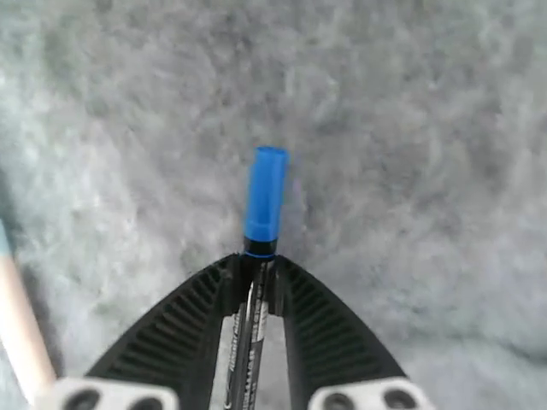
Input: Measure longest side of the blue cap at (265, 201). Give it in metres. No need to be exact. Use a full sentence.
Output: The real-world length of the blue cap at (265, 201) comes to approximately 0.03 metres.
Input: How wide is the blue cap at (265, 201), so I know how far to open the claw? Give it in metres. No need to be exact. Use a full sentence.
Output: The breadth of the blue cap at (265, 201) is about 0.01 metres.
